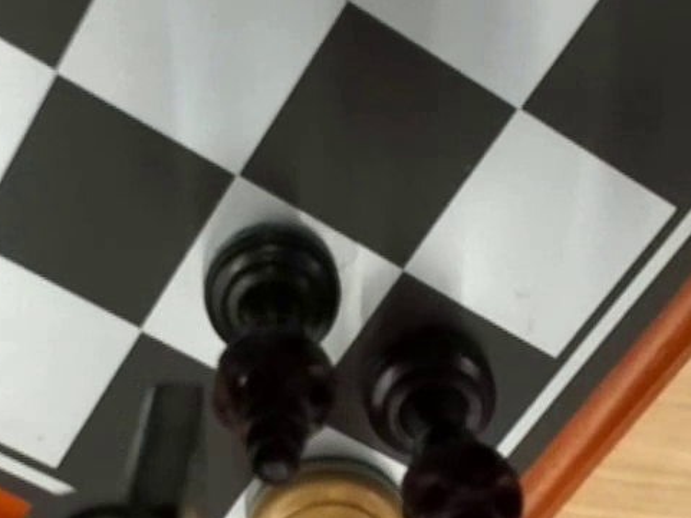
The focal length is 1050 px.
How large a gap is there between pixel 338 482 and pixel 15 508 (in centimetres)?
7.7

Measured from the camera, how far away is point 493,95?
20.5 centimetres

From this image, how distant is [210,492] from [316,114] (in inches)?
3.58

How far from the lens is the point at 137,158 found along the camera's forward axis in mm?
206

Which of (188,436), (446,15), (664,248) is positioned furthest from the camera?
(664,248)

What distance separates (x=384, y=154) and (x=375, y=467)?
0.238 feet

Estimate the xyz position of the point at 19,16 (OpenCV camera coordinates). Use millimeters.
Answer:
(-60, -45, 195)

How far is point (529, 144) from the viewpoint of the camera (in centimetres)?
20.9

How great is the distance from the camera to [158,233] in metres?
0.212

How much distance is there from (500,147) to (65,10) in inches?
3.41

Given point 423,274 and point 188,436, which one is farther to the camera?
point 423,274

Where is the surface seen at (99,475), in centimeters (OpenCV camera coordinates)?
(-5.5, 4.9, 23.4)

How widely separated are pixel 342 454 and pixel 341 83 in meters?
0.084

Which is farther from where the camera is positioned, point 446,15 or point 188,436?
point 446,15

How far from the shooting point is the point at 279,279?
0.669 feet

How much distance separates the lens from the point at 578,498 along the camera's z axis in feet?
0.863

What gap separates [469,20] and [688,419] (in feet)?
0.384

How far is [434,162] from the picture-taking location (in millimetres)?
209

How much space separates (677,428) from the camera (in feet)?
0.843

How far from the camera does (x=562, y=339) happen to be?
22.6 centimetres

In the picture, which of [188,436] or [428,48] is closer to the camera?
[188,436]

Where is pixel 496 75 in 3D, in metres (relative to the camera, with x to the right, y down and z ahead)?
(0.029, -0.035, 0.203)

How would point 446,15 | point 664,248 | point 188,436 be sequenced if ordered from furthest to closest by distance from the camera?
1. point 664,248
2. point 446,15
3. point 188,436
